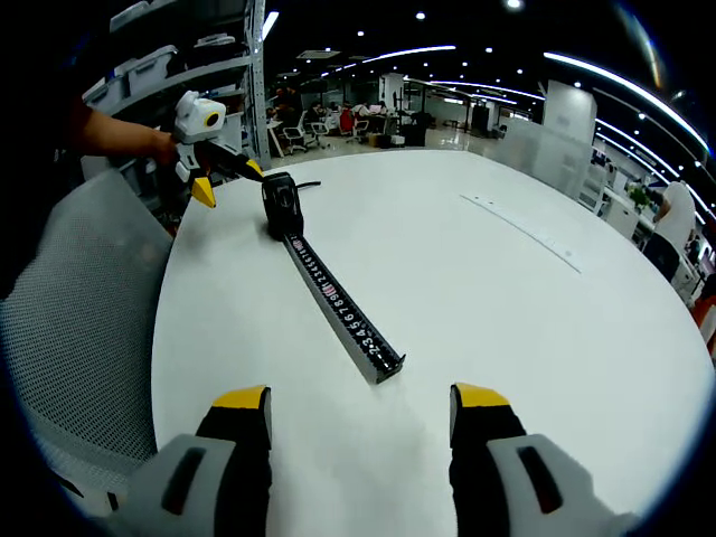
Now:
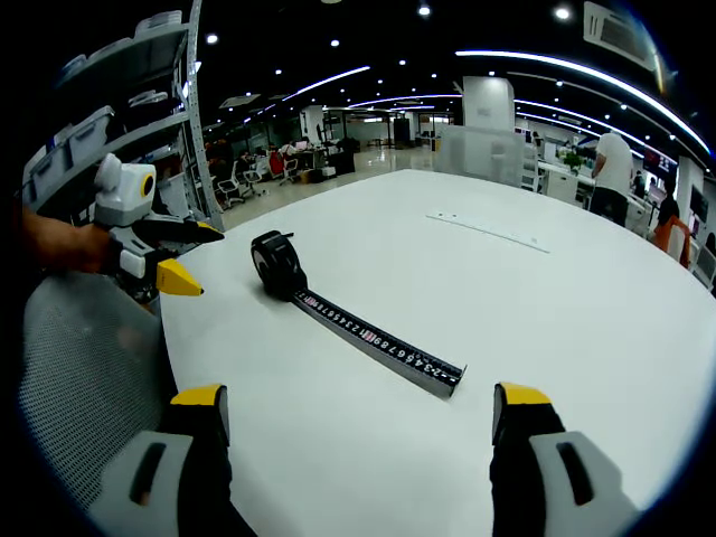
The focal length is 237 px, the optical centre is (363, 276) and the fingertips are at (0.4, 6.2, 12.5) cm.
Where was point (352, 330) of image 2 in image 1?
[318, 280]
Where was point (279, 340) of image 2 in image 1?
[254, 272]
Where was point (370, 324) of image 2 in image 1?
[335, 279]
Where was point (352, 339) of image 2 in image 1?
[313, 289]
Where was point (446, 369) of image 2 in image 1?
[385, 351]
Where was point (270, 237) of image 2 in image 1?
[277, 177]
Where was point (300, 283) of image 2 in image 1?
[297, 226]
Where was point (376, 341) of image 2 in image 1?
[332, 297]
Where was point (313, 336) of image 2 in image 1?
[285, 277]
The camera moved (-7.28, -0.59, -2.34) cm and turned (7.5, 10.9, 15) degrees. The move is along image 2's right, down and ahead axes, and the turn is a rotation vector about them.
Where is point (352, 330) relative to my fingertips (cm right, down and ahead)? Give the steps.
Match in image 1: (318, 280)
Lens distortion: small
With the camera's turn undone = (318, 280) rotated by (-7.5, -10.9, -15) degrees = (275, 331)
Shift in x = 275 - 352 = -77 px
Pixels from centre = 275 - 363 = -88 px
Depth = (focal length × move right - pixels from centre × move ahead) / shift = (237 × (-7.28) - (-88) × (-2.34)) / (-77) = (-1725.36 - 205.92) / (-77) = -1931.28 / (-77) = 25.1 cm
Right of the camera ≈ -1.1 cm
Down from the camera ≈ 5.9 cm
From the fingertips = (right, down, depth) - fingertips = (-1.1, 5.9, 25.1) - (0.4, 6.2, 12.5) = (-1.5, -0.3, 12.6) cm
Between the fingers? no
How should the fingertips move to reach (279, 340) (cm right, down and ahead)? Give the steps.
Match in image 1: (254, 272)
Lens distortion: small
With the camera's turn undone = (254, 272) rotated by (-7.5, -10.9, -15) degrees = (199, 343)
Shift in x = 199 - 279 = -80 px
Pixels from centre = 199 - 363 = -164 px
Depth = (focal length × move right - pixels from centre × move ahead) / shift = (237 × (-7.28) - (-164) × (-2.34)) / (-80) = (-1725.36 - 383.76) / (-80) = -2109.12 / (-80) = 26.4 cm
Right of the camera ≈ -10.1 cm
Down from the camera ≈ 7.7 cm
From the fingertips = (right, down, depth) - fingertips = (-10.1, 7.7, 26.4) - (0.4, 6.2, 12.5) = (-10.5, 1.5, 13.9) cm
Between the fingers? no
